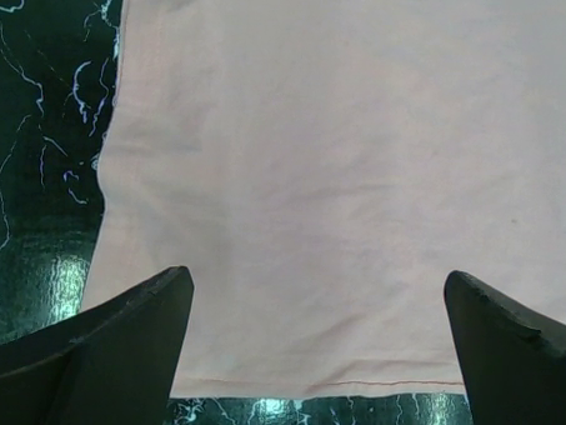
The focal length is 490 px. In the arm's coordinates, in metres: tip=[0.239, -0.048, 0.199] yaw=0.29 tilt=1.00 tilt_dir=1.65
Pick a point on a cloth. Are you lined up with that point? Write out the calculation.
Cloth: pixel (370, 105)
Spot straight below the gripper: (231, 274)
Error right in the image ≈ 0.100 m
Error up in the image ≈ 0.130 m
Image right, in the arm's axes = (cos(yaw), sin(yaw)) = (cos(0.29), sin(0.29)) = (0.958, 0.286)
Image up, in the arm's axes = (-sin(yaw), cos(yaw)) = (-0.286, 0.958)
Move = error right × image right + error up × image up = 0.100 × (0.958, 0.286) + 0.130 × (-0.286, 0.958) = (0.059, 0.153) m
New position = tip + move = (0.239, -0.048) + (0.059, 0.153) = (0.298, 0.105) m
Length of the move = √(0.059² + 0.153²) = 0.164 m
Lined up (within 0.02 m)? 0.164 ≥ 0.02, so no
